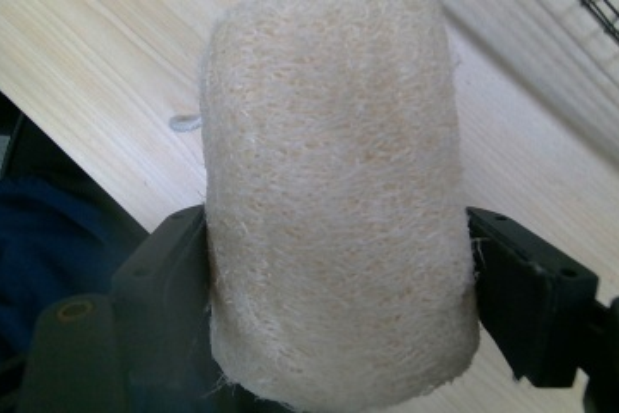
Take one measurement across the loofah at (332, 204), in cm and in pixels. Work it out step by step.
Actual size ≈ 5.3 cm
Edge pixels: (207, 210), (461, 199)
Apparent size = √((461 - 207)² + (210 - 199)²) = 254 px
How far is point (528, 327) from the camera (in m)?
0.071
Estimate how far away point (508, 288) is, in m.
0.076
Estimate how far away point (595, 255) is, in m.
0.158
